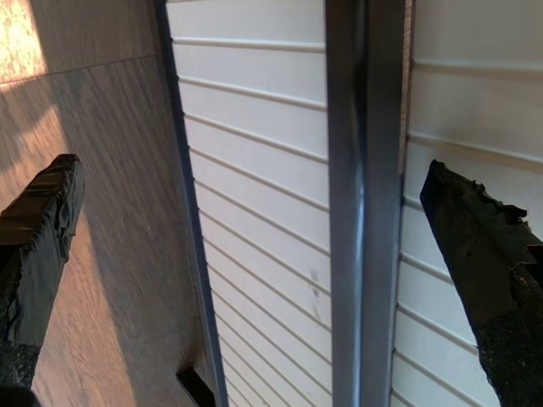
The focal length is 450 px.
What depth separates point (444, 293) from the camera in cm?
15.0

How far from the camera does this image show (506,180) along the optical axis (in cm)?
12.2

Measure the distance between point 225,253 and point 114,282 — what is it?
0.569ft

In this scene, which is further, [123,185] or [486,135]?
[123,185]

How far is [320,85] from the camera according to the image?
160mm

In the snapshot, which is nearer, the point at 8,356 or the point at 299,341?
the point at 8,356

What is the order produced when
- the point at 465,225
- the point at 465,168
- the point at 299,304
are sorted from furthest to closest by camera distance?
the point at 299,304, the point at 465,168, the point at 465,225

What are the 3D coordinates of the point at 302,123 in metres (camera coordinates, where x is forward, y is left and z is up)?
(0.174, -0.011, 0.030)

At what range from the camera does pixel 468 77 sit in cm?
12.2

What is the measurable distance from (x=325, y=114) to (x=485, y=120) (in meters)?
0.054

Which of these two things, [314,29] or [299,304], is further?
[299,304]

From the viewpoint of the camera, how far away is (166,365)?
0.467 metres

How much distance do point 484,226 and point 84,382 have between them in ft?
1.350

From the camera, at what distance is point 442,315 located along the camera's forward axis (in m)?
0.153

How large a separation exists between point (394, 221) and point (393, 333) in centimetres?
4.8

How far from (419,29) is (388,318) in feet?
0.317

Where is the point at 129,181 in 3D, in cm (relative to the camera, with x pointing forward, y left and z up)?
(37.7, 12.2, 1.9)

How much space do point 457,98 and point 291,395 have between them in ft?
0.619

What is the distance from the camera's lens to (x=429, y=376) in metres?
0.167

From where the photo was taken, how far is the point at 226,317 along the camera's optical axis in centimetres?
30.5

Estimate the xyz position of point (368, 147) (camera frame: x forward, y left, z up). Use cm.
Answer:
(13.8, -2.8, 1.6)

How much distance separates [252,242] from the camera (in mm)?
237

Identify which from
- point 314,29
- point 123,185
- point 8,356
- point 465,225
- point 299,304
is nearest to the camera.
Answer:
point 8,356
